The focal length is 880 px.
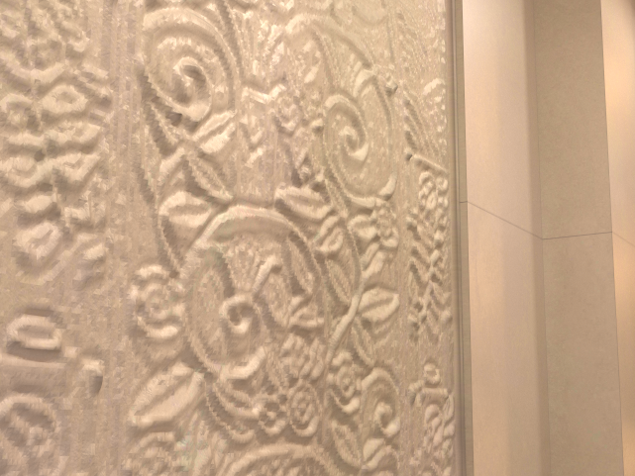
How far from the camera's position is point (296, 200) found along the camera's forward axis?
3.94ft

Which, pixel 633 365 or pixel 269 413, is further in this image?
pixel 633 365

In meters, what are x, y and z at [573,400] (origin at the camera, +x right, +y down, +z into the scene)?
(0.55, 0.35, 1.90)

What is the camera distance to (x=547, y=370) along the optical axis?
194cm

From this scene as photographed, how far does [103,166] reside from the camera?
0.90 metres

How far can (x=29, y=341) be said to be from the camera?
2.59ft

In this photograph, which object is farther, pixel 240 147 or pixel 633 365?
pixel 633 365

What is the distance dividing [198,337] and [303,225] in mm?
274

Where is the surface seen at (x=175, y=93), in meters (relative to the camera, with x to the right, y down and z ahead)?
(-0.16, -0.17, 1.01)

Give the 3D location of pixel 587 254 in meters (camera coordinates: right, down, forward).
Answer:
(0.58, 0.04, 1.93)

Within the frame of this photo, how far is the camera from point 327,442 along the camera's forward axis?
120 cm

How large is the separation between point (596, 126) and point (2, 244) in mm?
1515

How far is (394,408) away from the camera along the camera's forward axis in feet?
4.51

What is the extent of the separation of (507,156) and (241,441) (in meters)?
1.03

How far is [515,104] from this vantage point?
193cm

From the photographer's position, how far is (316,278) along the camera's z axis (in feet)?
4.01

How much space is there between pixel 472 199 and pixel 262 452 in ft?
2.52

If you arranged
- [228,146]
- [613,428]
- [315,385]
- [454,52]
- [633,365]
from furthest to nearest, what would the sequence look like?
1. [633,365]
2. [613,428]
3. [454,52]
4. [315,385]
5. [228,146]

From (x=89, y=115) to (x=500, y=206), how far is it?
1081mm

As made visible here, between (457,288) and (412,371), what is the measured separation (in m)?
0.23

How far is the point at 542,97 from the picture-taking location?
6.73ft

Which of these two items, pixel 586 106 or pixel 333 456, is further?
pixel 586 106

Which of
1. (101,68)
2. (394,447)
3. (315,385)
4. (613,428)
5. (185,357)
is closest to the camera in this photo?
(101,68)
